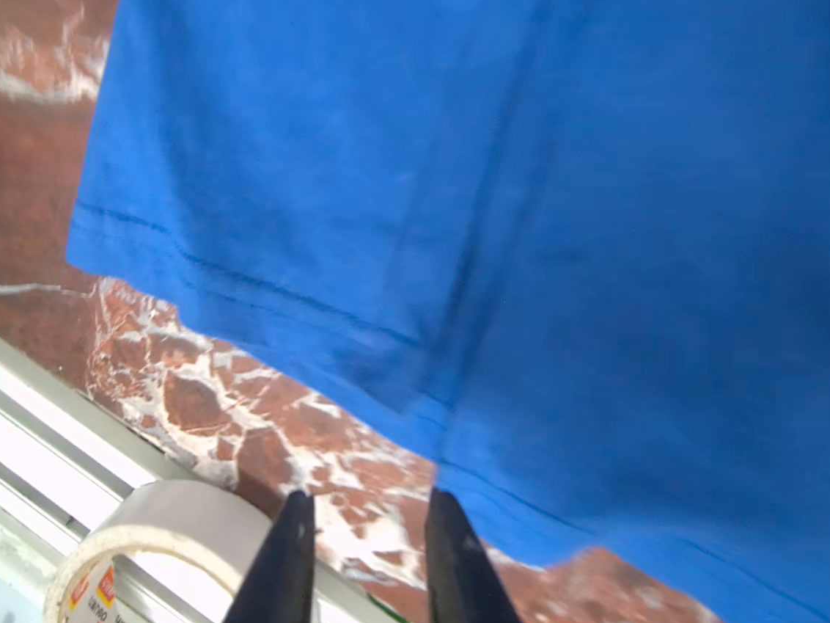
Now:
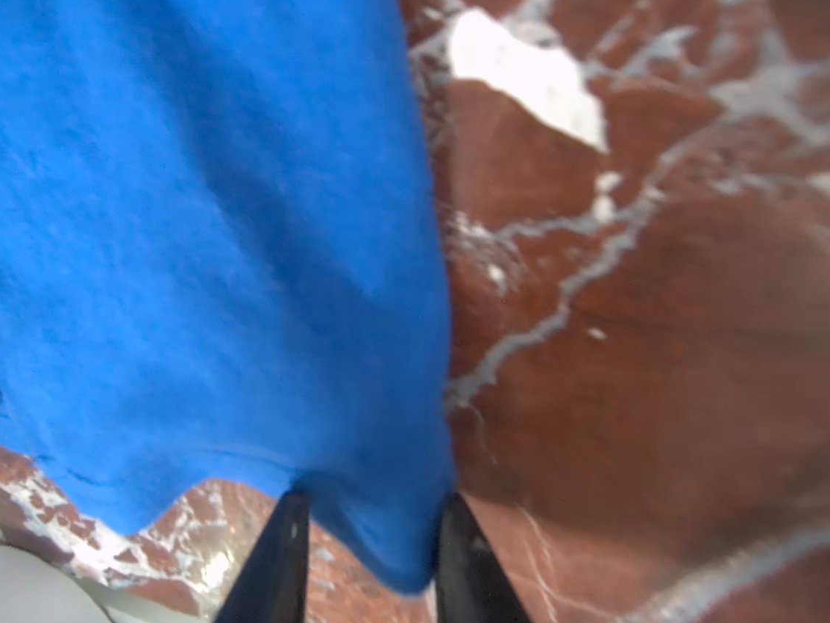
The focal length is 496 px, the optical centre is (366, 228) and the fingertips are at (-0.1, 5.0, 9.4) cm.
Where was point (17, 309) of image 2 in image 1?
[532, 348]
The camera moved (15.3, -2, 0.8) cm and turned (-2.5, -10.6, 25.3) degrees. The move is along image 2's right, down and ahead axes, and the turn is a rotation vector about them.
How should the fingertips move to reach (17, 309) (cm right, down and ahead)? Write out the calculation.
Match in image 1: (532, 348)
Lens distortion: small
With the camera's turn undone = (532, 348) rotated by (2.5, 10.6, -25.3) degrees = (673, 226)
Parallax in x = 673 - 17 = 656 px
Pixels from centre = 673 - 366 = 307 px
Depth = (focal length * move right - pixels from centre * move ahead) / parallax = (496 * 15.3 - 307 * 0.8) / 656 = (7588.8 - 245.6) / 656 = 7343.2 / 656 = 11.2 cm
Right of the camera = (x - centre x) * depth / focal length = (17 - 366) * 11.2 / 496 = -7.9 cm
Down from the camera = (y - centre y) * depth / focal length = (309 - 228) * 11.2 / 496 = 1.8 cm
Offset = (right, down, depth) - fingertips = (-7.9, 1.8, 11.2) - (-0.1, 5.0, 9.4) = (-7.8, -3.2, 1.8) cm
Between the fingers? no
